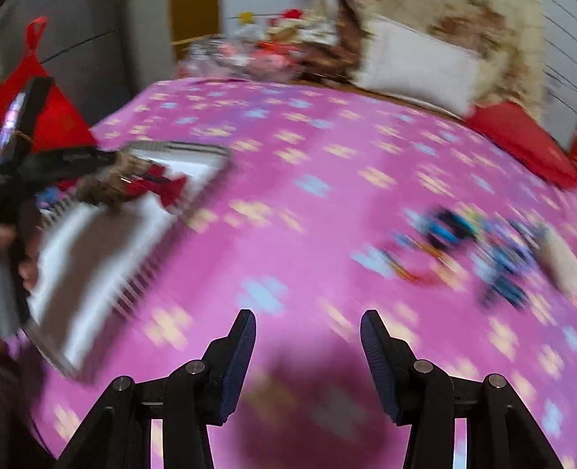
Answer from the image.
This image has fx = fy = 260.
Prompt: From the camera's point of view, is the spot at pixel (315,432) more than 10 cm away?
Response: yes

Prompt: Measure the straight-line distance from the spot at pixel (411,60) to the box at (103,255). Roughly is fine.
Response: 98 cm

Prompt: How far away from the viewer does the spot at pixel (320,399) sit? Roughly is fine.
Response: 16 cm

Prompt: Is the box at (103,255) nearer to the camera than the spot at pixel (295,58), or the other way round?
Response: the box at (103,255)

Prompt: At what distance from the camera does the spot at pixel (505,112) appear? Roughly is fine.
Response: 52 cm

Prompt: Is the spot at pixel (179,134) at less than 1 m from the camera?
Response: yes

